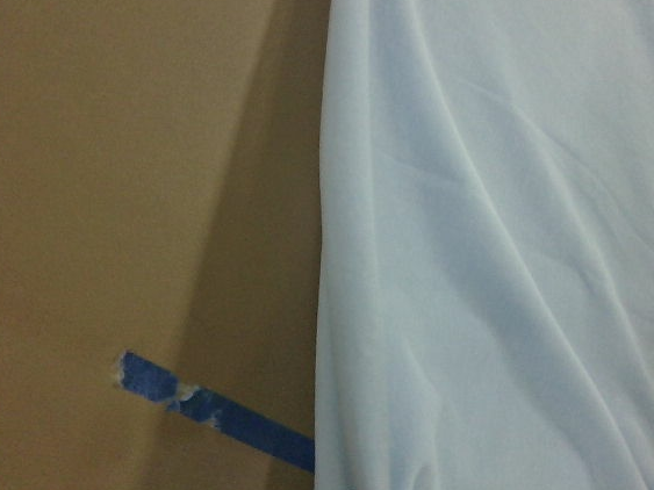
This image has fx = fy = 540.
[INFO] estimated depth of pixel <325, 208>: 7.1 in.
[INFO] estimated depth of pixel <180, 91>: 6.9 in.
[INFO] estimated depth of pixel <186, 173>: 6.9 in.
